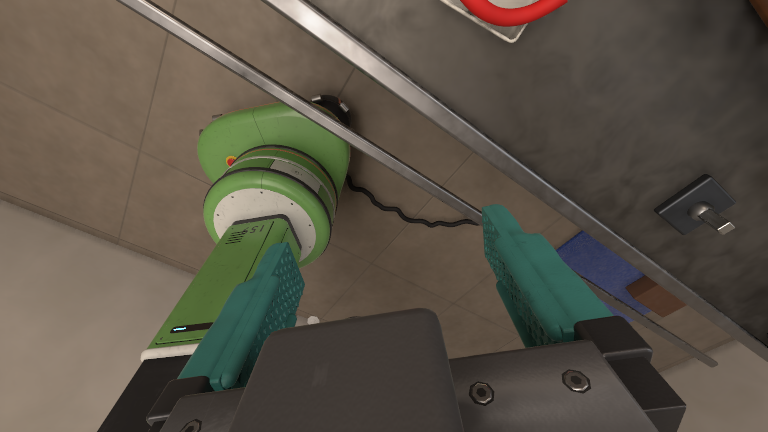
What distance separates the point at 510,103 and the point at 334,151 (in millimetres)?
688

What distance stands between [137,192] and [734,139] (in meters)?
2.007

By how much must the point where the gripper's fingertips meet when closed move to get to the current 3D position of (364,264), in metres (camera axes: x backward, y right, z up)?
(-1.594, -0.111, -0.255)

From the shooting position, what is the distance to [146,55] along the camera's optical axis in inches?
44.99

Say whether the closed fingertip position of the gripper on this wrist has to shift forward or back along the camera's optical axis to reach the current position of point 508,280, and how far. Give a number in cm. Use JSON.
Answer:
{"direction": "back", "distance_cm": 3.4}

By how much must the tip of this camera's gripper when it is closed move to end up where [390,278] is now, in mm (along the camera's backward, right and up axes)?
(-1658, 36, -346)

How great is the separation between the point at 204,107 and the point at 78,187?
2.646ft

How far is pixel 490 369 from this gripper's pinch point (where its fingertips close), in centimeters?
9.6

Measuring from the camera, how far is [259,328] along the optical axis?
0.110 meters

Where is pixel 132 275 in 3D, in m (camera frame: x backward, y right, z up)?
(-1.613, -1.296, -0.307)

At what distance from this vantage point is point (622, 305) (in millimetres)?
948

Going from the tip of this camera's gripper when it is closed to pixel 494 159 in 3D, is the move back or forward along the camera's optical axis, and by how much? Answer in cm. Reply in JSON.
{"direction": "forward", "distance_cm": 38.3}

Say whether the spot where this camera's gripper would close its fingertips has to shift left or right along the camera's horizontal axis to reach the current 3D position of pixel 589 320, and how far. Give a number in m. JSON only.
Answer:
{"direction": "right", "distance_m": 0.050}

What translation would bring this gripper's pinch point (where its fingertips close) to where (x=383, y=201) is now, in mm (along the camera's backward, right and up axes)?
(-1349, -4, 86)

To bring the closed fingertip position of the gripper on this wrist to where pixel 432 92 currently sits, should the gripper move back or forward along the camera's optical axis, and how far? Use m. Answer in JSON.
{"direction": "forward", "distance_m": 0.338}

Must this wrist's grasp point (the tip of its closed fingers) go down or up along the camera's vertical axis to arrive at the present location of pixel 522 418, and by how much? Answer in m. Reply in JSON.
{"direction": "down", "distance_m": 0.020}

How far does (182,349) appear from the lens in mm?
589

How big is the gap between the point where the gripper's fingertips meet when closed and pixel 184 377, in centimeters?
9.5

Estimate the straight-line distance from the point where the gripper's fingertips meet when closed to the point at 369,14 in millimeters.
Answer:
407

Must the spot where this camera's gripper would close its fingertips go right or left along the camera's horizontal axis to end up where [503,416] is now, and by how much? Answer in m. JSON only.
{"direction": "right", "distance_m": 0.020}
